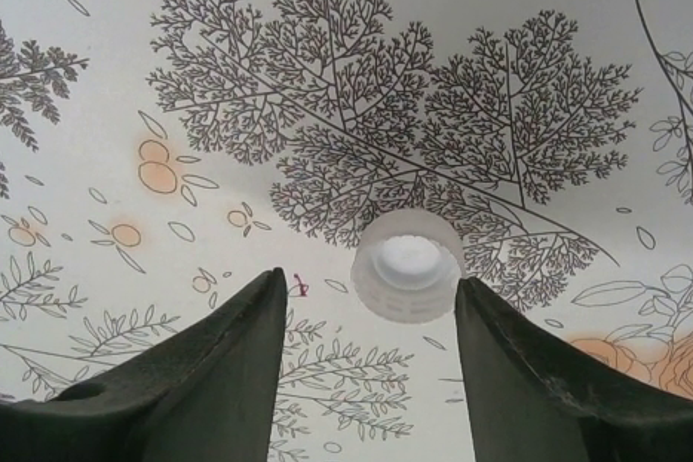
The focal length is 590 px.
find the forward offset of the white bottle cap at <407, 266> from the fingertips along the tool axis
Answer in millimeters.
12
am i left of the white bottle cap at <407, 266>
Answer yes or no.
yes
